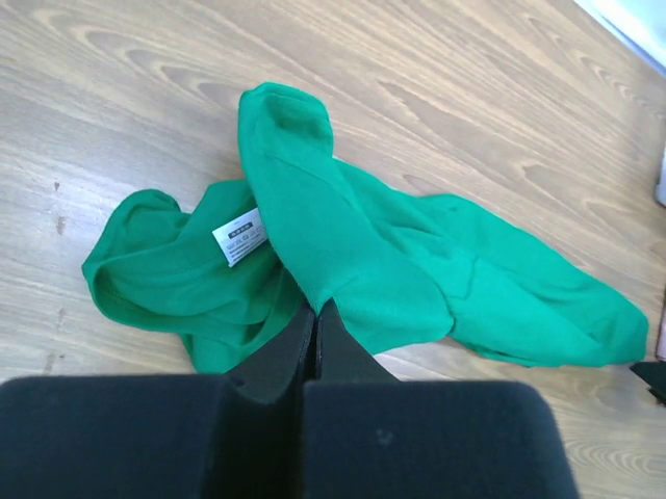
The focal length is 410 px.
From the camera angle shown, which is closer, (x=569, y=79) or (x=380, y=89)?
(x=380, y=89)

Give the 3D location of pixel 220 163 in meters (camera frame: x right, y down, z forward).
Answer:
(-0.088, -0.069, 0.307)

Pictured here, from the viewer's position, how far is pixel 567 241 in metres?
0.465

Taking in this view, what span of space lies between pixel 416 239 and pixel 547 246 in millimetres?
172

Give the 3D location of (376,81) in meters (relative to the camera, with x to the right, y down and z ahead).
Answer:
(0.036, -0.157, 0.367)

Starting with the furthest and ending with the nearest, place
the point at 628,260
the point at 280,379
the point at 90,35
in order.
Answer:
the point at 628,260, the point at 90,35, the point at 280,379

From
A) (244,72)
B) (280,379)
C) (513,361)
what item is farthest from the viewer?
(513,361)

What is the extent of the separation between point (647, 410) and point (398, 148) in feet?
1.554

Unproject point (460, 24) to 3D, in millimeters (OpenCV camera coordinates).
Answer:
(127, -236, 412)

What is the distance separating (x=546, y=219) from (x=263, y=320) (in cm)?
34.3

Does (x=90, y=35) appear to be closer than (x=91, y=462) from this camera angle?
No

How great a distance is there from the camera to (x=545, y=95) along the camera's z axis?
18.11 inches

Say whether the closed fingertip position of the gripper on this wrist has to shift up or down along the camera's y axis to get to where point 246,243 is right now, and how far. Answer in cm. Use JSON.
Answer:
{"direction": "up", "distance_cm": 2.4}

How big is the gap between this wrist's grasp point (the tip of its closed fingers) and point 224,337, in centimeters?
15.3

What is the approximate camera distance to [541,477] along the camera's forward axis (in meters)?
0.029

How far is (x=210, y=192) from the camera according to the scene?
29.3cm

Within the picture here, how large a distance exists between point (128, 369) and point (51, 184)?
0.434ft

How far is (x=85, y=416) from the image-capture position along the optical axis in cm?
3.2

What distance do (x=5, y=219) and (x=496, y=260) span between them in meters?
0.394

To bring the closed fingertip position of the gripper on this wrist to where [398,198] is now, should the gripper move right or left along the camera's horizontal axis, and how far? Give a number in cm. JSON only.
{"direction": "right", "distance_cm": 5.9}

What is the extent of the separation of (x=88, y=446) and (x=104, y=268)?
0.254 m

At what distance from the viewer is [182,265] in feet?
0.873

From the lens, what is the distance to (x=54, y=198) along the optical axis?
0.262m

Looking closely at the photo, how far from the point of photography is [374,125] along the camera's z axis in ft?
1.195

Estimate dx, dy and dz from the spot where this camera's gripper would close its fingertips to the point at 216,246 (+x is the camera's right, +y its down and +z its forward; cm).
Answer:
(-7.3, -2.2, 12.1)

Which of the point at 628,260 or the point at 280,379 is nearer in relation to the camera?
the point at 280,379

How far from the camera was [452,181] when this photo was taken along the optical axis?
398mm
